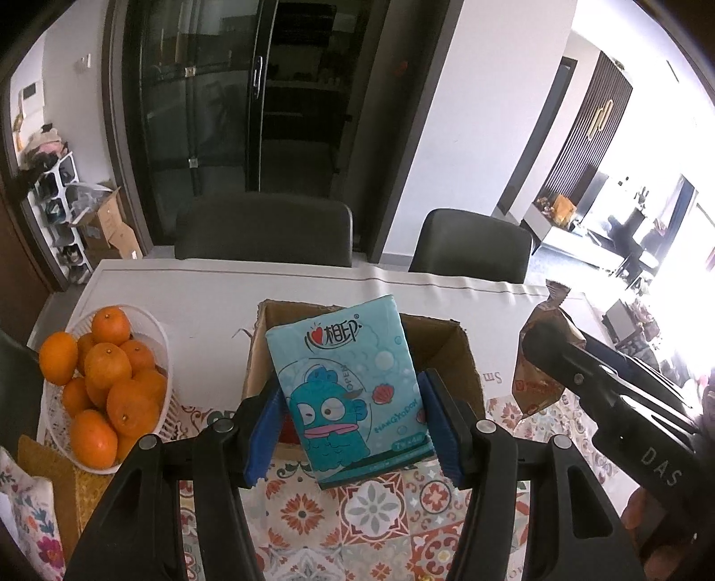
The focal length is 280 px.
Pick the farther one: the patterned tablecloth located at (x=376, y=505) or the blue tissue pack.
Answer: patterned tablecloth
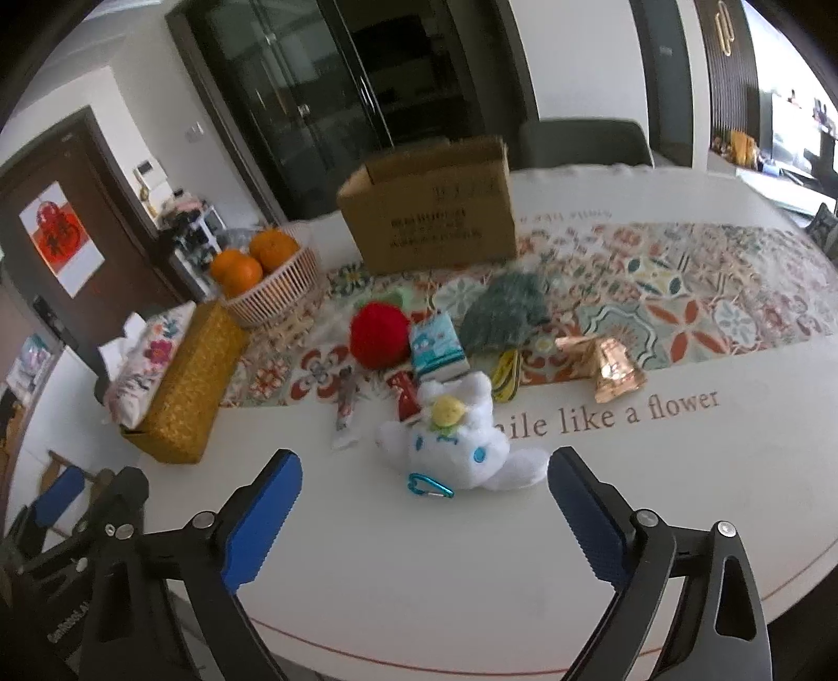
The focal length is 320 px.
Pick the farther one: the cardboard box or the white plush toy.
Answer: cardboard box
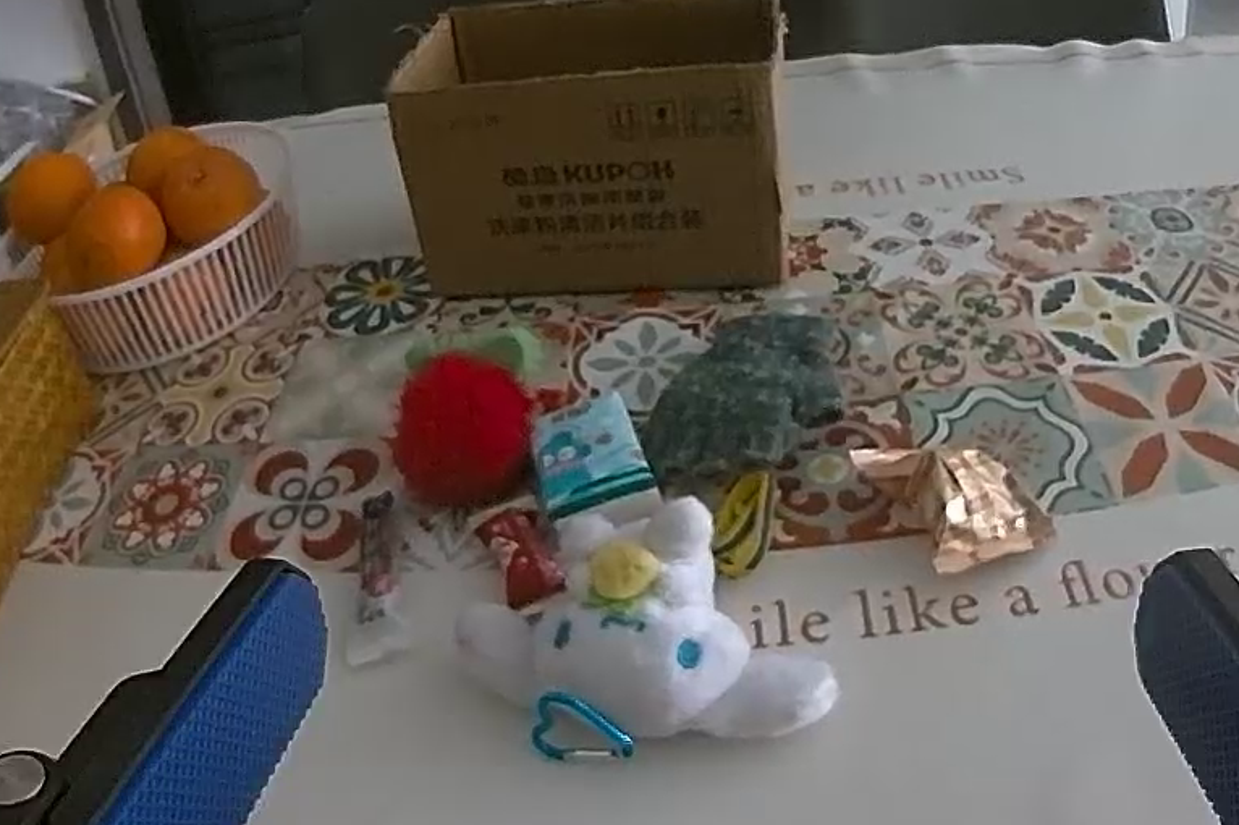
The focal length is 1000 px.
Pick the farther one: the white plush toy or the teal tissue pack.
Answer: teal tissue pack
